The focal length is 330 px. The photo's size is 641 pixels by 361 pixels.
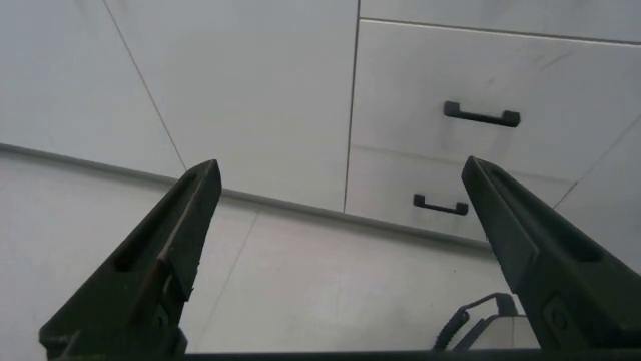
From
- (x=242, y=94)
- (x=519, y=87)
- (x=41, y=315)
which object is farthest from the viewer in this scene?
(x=41, y=315)

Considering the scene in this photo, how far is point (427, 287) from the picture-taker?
75.9 centimetres

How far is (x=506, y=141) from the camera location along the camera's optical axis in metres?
0.51

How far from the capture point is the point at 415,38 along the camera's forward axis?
0.43 meters

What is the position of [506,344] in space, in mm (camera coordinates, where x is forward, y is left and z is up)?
(453, -267, -222)

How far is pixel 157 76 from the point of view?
23.00 inches

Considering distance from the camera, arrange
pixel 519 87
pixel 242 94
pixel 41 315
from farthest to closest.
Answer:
pixel 41 315, pixel 242 94, pixel 519 87

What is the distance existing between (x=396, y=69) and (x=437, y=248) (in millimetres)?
515

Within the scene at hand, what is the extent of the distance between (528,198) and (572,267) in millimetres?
30

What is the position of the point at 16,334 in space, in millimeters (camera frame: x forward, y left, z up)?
(690, 634, -314)

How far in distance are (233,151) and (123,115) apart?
245 millimetres

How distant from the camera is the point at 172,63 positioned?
0.55 m

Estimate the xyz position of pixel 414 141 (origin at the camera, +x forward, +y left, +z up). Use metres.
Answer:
(0.555, -0.166, 0.075)

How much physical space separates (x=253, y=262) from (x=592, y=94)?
708mm

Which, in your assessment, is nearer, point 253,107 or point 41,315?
point 253,107

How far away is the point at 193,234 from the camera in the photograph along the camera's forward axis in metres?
0.10

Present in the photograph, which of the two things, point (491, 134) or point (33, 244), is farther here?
point (33, 244)

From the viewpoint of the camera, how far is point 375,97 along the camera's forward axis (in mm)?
511

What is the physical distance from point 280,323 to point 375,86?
52.4 cm

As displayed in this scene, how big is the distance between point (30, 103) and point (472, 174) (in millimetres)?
946

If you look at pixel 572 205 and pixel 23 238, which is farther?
pixel 23 238

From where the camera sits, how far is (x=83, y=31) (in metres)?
0.55

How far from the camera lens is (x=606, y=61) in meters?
0.39
